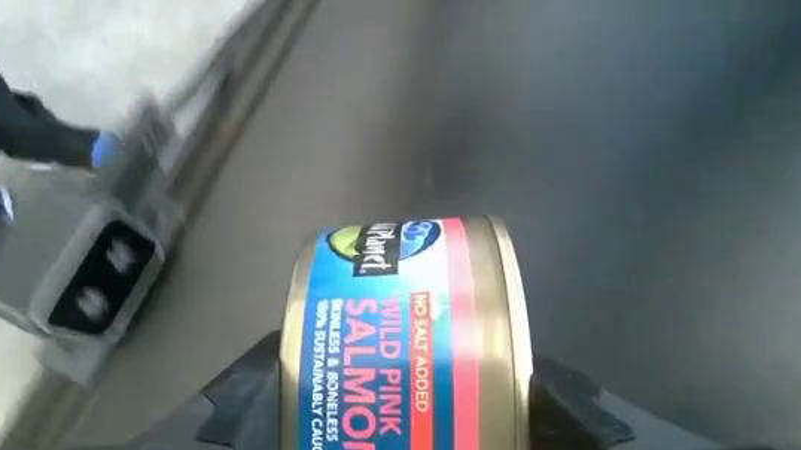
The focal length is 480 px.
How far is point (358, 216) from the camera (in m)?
0.203
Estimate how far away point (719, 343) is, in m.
0.192
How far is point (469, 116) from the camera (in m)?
0.215
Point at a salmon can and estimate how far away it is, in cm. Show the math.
Location: (407, 347)
Opposite edges: (283, 376), (529, 376)
Size in the image = 529 - 283 = 246 px
True size ~ 4.1 cm
Distance from the camera = focal length * true size / size in the image = 480 * 4.1 / 246 = 8.0 cm
